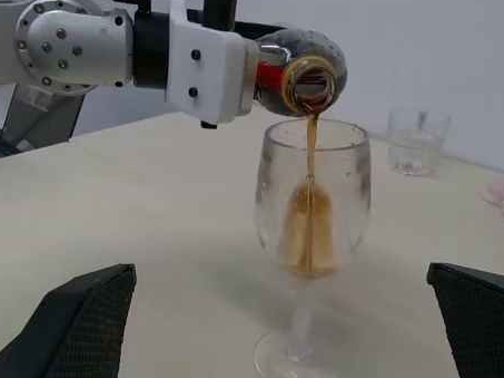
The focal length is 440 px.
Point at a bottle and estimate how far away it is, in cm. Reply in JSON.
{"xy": [302, 75], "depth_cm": 24.1}
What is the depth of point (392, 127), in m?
0.617
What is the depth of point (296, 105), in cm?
25.0
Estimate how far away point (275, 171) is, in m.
0.246
